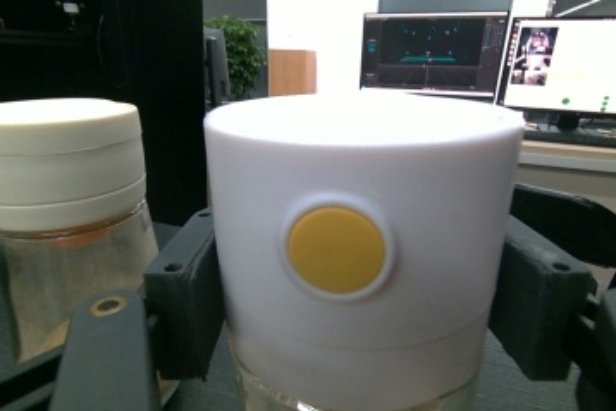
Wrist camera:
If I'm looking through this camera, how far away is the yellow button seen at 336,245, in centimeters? 5.9 centimeters
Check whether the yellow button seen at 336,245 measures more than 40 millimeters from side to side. no
